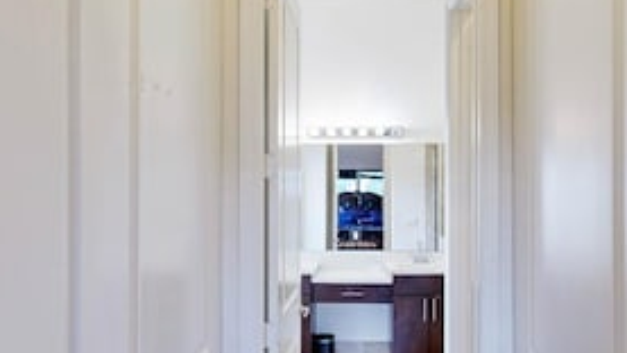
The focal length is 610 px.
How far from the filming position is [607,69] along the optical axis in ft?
3.63

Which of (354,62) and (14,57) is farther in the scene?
(354,62)

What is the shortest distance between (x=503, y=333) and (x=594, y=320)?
0.57 meters

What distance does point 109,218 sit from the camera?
3.09 feet

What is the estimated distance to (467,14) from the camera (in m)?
2.65

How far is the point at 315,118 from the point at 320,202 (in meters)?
0.66

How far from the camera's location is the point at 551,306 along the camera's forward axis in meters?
1.42

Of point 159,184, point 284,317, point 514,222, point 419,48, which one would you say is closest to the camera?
point 159,184

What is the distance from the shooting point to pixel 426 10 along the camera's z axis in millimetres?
4637

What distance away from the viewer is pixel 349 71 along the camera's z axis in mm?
4713

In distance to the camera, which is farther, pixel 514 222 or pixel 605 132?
pixel 514 222

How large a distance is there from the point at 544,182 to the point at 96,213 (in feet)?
3.48

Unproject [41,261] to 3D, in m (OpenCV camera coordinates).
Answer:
(-0.32, 0.10, 0.74)

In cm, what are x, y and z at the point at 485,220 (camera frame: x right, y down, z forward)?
(50, 13, 174)

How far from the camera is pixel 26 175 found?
71 cm

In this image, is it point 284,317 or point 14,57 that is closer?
point 14,57

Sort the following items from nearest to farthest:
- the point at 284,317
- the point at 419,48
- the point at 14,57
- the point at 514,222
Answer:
1. the point at 14,57
2. the point at 514,222
3. the point at 284,317
4. the point at 419,48

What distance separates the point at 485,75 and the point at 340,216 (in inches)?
124

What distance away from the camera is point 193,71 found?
1.51 m

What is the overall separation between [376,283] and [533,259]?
289 centimetres

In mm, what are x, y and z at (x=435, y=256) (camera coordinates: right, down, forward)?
(959, 626, 4687)

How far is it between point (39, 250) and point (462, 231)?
2.13m

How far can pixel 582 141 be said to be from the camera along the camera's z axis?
1.22 metres
